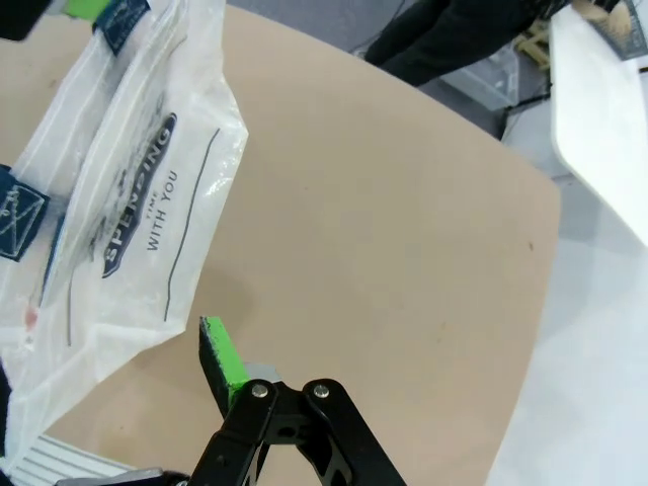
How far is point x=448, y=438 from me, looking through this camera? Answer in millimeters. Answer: 397
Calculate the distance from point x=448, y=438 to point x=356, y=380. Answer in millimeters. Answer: 141
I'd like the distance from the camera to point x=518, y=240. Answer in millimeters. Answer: 397
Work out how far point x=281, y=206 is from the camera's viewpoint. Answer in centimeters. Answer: 45
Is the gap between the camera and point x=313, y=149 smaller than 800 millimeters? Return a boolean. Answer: True
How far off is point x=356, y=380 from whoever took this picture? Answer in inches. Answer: 17
